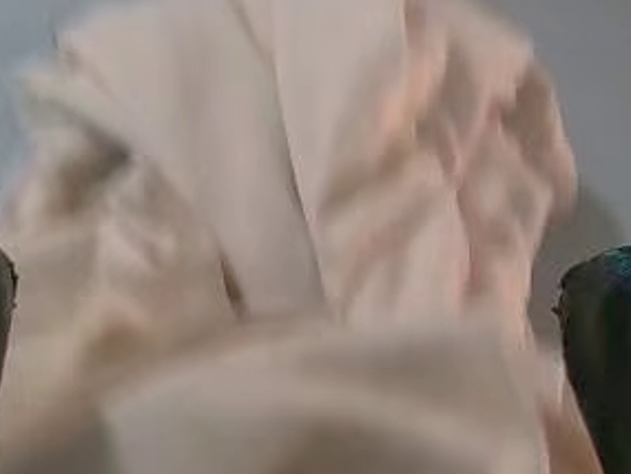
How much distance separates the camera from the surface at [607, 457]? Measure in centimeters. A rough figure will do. The depth is 10 cm.
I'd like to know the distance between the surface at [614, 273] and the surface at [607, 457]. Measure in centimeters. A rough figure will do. Roughly 2 cm.
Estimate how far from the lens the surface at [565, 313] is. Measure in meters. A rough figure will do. The surface at [565, 313] sits about 0.11 m away.
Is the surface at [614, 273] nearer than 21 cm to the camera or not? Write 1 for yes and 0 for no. 1
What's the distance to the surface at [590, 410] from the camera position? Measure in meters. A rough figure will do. Approximately 0.10 m.
